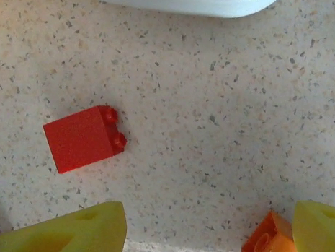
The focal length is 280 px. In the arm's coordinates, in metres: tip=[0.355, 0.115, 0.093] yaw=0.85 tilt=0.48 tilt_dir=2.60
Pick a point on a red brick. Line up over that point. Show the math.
Red brick: pixel (83, 138)
Going straight down, the gripper lands at: (220, 169)
Gap right in the picture: about -0.080 m
Gap up in the picture: about 0.020 m
Picture right, in the arm's axes = (cos(yaw), sin(yaw)) = (cos(0.85), sin(0.85)) = (0.660, 0.751)
Picture up, in the arm's axes = (-sin(yaw), cos(yaw)) = (-0.751, 0.660)
Move = gap right * picture right + gap up * picture up = -0.080 * (0.660, 0.751) + 0.020 * (-0.751, 0.660) = (-0.068, -0.047) m
New position = tip + move = (0.355, 0.115) + (-0.068, -0.047) = (0.287, 0.068) m
Distance to move = sqrt((-0.068)^2 + (-0.047)^2) = 0.083 m
Lined up before moving (within 0.02 m)? 0.083 >= 0.02, so no
